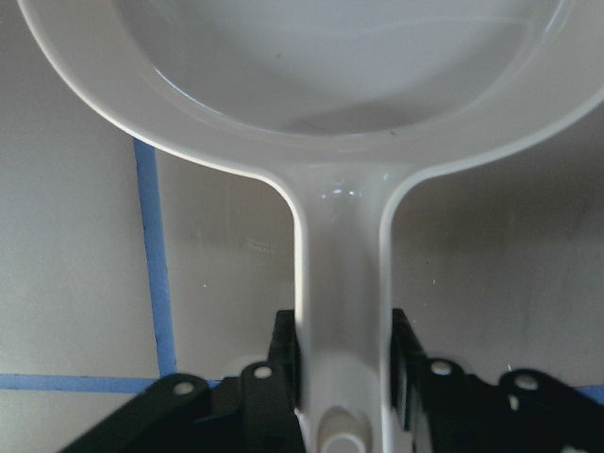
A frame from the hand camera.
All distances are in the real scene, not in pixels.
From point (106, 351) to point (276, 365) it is 16.3 centimeters.
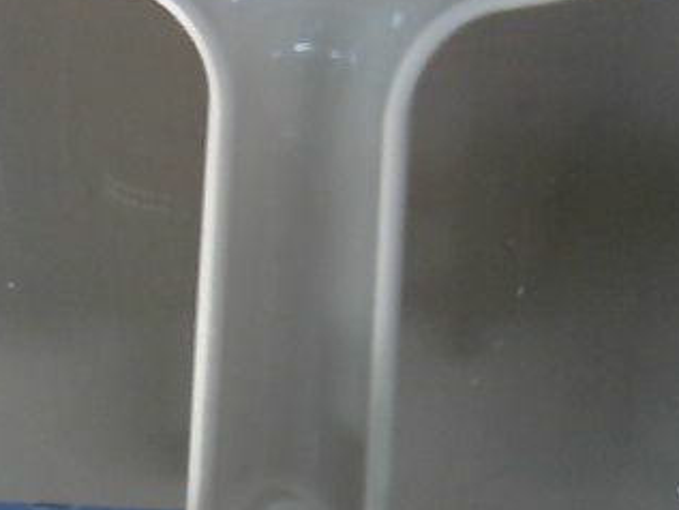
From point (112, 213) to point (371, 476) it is 8.4 centimeters.
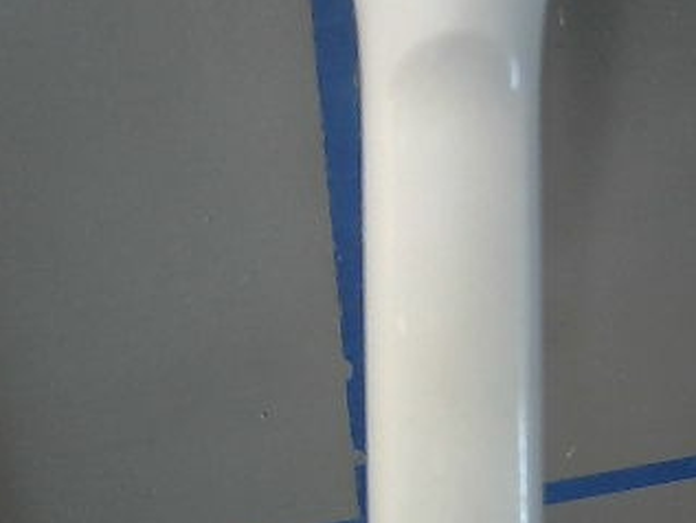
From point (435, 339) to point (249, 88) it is 12.1 centimeters.
